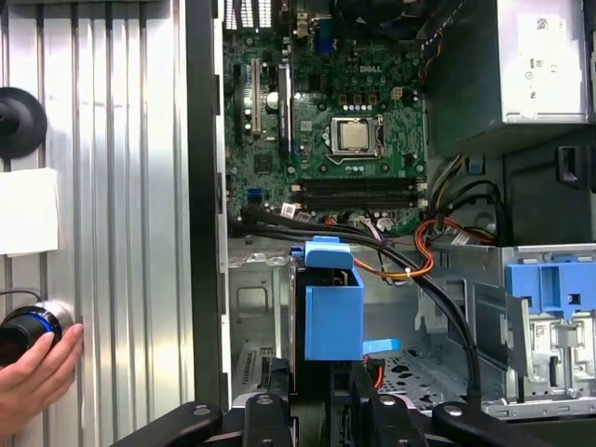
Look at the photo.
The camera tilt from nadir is 4 degrees.
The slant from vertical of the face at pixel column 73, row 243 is 90 degrees.
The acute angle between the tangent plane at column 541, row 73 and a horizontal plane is 1 degree.
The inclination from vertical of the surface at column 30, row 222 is 88 degrees.
